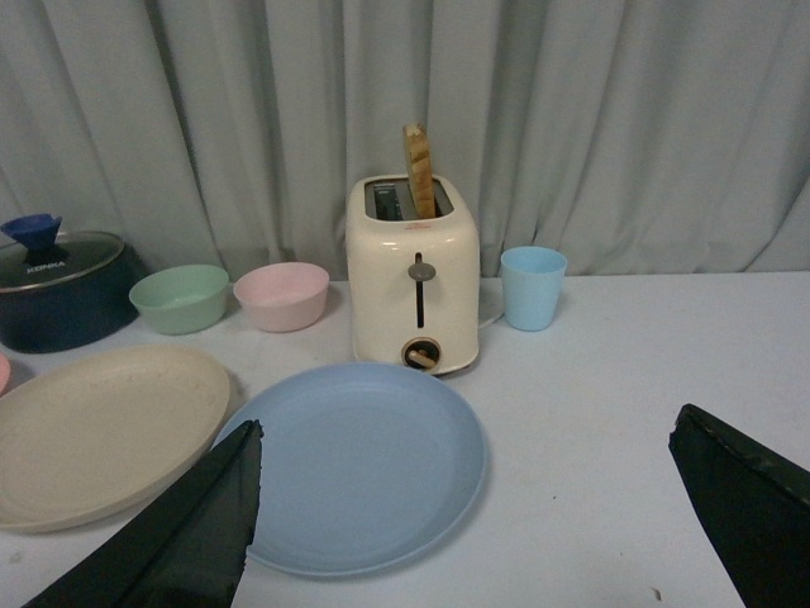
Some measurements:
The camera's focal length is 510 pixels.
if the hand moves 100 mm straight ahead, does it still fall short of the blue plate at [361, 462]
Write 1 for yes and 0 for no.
1
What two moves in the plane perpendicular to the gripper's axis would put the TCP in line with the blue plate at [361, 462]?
4.6 cm left, 25.6 cm down
